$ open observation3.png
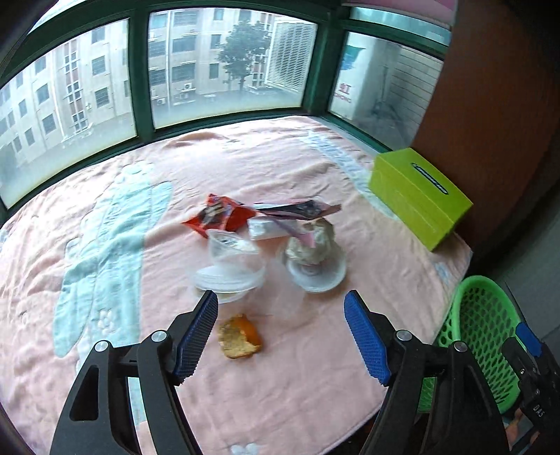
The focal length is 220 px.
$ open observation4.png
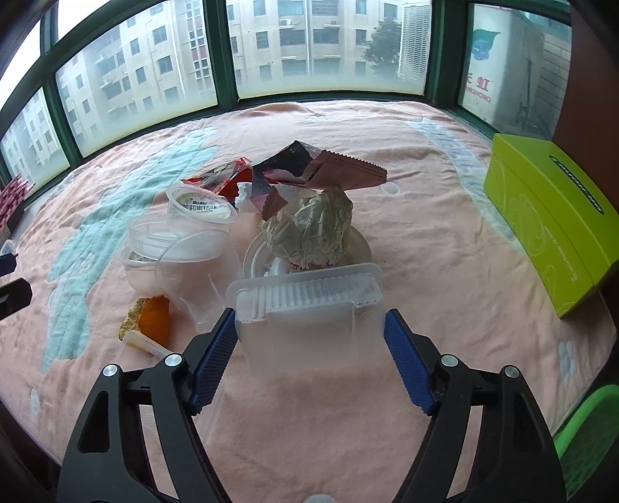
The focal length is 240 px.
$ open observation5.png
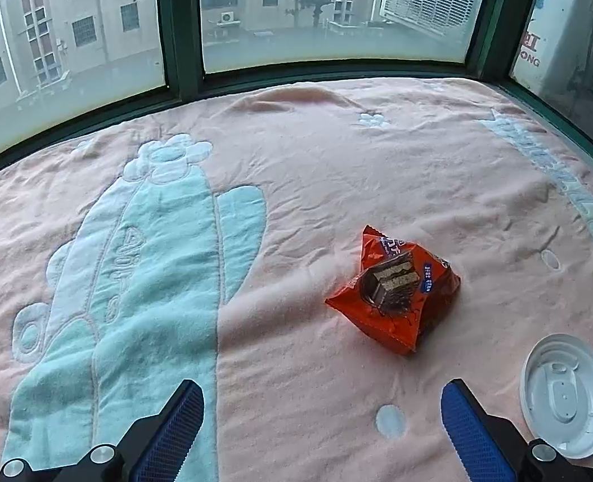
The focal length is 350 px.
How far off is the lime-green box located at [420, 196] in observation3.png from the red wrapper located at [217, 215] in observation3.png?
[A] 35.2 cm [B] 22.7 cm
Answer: [A]
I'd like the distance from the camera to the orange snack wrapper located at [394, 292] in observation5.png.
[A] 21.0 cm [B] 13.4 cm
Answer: [A]
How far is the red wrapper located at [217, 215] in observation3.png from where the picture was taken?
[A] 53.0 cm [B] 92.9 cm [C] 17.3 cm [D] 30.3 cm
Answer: [D]
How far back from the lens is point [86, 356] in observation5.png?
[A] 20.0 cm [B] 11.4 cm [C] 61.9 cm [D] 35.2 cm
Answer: [A]
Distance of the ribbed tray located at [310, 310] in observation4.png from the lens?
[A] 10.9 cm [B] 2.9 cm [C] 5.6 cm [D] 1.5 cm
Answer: [A]
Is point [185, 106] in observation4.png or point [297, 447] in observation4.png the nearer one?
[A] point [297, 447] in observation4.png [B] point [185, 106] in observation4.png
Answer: [A]
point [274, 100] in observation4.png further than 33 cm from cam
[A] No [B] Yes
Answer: [B]
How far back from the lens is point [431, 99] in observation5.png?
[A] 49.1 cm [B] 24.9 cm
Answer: [A]
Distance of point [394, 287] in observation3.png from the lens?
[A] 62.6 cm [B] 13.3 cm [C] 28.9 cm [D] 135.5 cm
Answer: [C]
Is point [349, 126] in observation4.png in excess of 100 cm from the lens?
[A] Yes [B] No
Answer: [B]
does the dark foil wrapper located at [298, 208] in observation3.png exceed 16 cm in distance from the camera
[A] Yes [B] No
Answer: [A]
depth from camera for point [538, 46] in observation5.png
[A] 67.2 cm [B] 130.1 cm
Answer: [A]
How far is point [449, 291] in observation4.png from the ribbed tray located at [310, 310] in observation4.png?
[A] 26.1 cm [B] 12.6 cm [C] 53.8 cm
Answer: [B]
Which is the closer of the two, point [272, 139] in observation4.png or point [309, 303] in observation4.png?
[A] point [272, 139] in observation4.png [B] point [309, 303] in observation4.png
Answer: [B]
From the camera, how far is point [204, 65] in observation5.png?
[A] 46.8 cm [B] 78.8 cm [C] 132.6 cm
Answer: [A]
